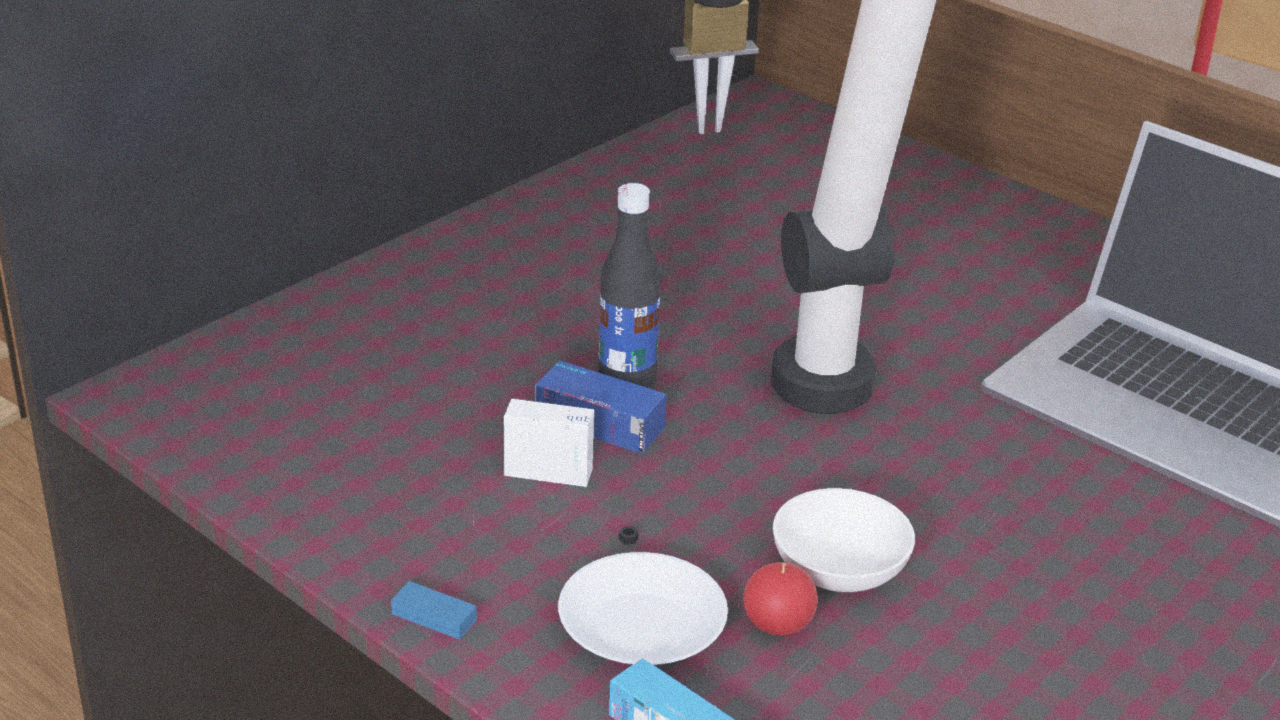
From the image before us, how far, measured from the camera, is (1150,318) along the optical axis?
2043 millimetres

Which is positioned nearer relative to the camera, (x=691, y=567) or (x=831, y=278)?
(x=691, y=567)

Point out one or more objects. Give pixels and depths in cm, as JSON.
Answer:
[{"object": "bottle", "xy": [630, 295], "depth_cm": 183.5}, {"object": "box", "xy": [548, 442], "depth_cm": 176.8}]

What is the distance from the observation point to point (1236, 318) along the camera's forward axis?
1.983 meters

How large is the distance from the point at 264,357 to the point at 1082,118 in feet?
3.310

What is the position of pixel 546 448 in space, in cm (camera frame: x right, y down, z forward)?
(-8.9, 8.4, 177.2)

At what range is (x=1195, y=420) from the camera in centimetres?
189.6

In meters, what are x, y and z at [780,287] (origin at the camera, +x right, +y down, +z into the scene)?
(0.159, -0.082, 2.109)

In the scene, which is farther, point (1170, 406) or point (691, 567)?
point (1170, 406)

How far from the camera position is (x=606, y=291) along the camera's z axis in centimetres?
184.6

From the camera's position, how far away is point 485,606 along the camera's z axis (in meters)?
1.641

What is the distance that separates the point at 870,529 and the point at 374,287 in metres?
0.664

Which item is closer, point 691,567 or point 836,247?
point 691,567

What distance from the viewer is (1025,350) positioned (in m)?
1.994

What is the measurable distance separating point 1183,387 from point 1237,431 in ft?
0.278

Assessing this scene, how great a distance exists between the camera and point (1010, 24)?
7.407ft

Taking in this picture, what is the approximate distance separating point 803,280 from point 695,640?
40.9 cm

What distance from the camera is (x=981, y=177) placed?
234.7 centimetres
